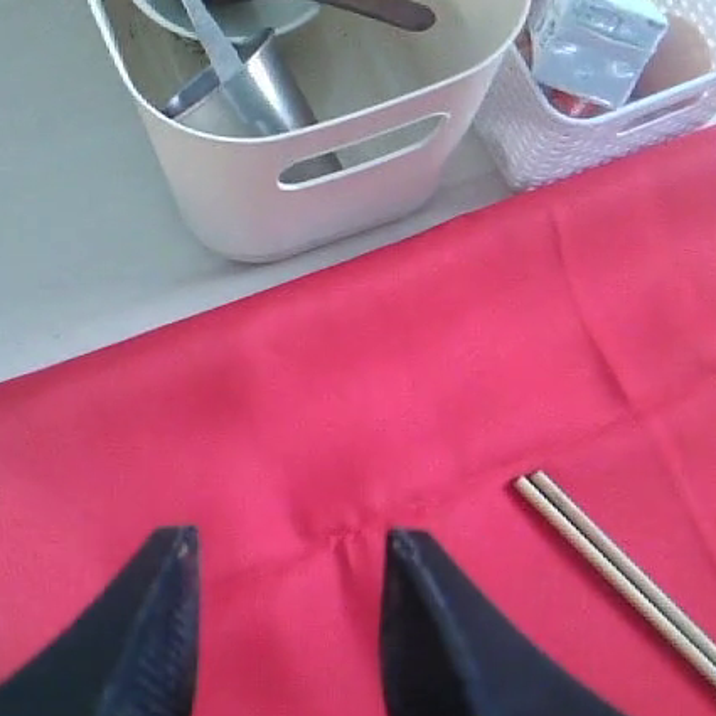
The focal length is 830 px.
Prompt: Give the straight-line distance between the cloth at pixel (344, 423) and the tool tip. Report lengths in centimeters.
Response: 31.1

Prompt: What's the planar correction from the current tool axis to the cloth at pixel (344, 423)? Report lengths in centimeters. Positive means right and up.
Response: (+2.7, -10.6)

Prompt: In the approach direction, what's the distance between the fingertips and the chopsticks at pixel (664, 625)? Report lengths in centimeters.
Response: 23.1

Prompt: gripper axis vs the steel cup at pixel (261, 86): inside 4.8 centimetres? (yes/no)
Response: No

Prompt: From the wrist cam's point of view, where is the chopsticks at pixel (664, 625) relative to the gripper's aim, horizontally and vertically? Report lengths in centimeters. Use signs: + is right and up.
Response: (+17.8, -18.5)

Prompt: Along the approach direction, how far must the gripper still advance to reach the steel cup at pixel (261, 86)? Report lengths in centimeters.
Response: 32.1

